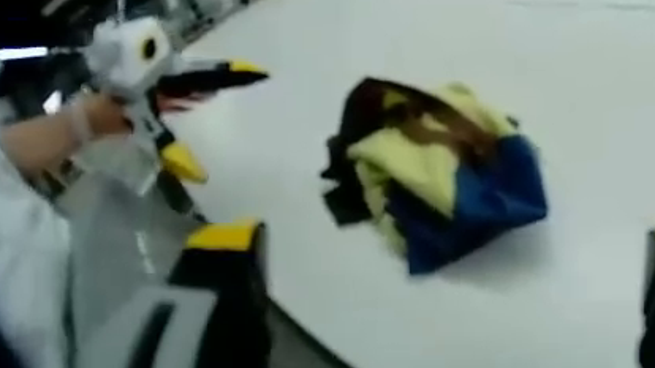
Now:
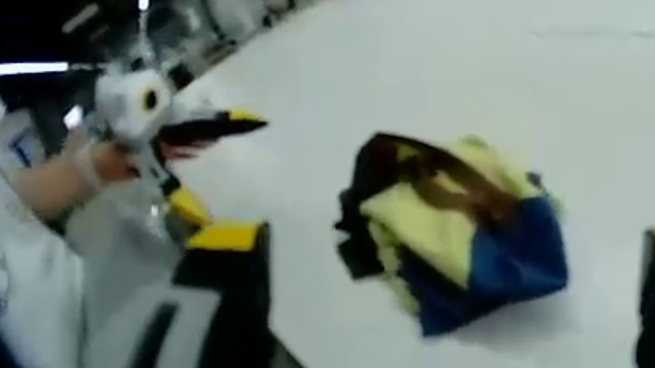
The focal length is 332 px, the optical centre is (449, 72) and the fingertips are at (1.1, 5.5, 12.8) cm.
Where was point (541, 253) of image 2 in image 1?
[522, 187]
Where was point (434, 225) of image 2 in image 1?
[420, 158]
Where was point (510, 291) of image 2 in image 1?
[494, 219]
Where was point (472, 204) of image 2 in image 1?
[456, 141]
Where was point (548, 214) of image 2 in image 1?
[526, 152]
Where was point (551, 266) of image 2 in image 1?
[531, 198]
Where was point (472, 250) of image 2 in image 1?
[456, 181]
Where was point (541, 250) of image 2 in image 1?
[522, 184]
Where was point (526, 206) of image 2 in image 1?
[505, 144]
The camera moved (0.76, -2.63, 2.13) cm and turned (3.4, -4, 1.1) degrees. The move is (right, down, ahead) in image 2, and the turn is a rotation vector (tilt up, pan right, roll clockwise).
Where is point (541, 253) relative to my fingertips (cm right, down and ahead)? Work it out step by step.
In image 1: (522, 187)
Lens distortion: too large to triangulate
Depth ≈ 17.9 cm
Right of the camera ≈ 5.8 cm
Down from the camera ≈ 11.2 cm
From the fingertips = (right, down, depth) - fingertips = (5.8, 11.2, 17.9) - (1.1, 5.5, 12.8) = (4.7, 5.7, 5.1) cm
If I closed now, would that point be between the fingertips? no
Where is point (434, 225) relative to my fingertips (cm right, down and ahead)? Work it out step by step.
In image 1: (420, 158)
Lens distortion: too large to triangulate
Depth ≈ 20.5 cm
Right of the camera ≈ -1.0 cm
Down from the camera ≈ 10.2 cm
From the fingertips = (right, down, depth) - fingertips = (-1.0, 10.2, 20.5) - (1.1, 5.5, 12.8) = (-2.1, 4.7, 7.7) cm
If I closed now, would that point be between the fingertips? no
